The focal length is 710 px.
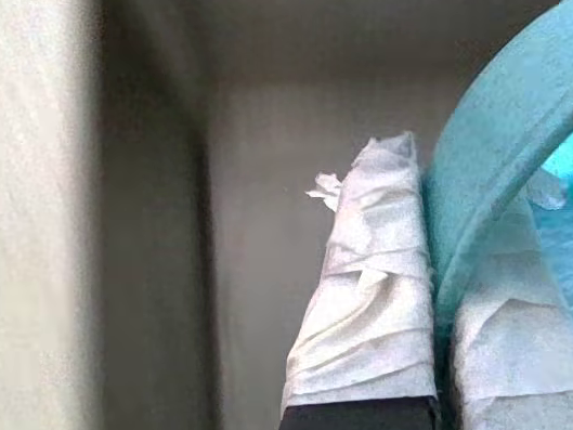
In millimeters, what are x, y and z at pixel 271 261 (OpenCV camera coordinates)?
(-8, 28, 439)

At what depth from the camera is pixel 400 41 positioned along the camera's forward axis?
14.84 inches

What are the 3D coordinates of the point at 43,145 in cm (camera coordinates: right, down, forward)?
(-9.8, -2.8, 29.5)

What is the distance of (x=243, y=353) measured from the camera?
1.332 feet

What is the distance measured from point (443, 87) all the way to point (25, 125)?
23.9cm

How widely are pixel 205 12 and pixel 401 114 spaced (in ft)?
0.517

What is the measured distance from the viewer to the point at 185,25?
0.345m

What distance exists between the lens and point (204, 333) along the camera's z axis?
377mm

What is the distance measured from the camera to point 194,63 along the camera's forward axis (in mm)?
374

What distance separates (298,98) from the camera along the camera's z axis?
1.383ft

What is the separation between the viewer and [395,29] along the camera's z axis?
36.7 centimetres

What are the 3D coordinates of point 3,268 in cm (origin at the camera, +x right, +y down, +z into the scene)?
(-10.7, 2.0, 28.0)

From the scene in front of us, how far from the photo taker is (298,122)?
444 millimetres

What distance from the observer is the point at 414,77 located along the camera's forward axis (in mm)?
410

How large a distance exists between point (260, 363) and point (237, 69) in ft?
0.549
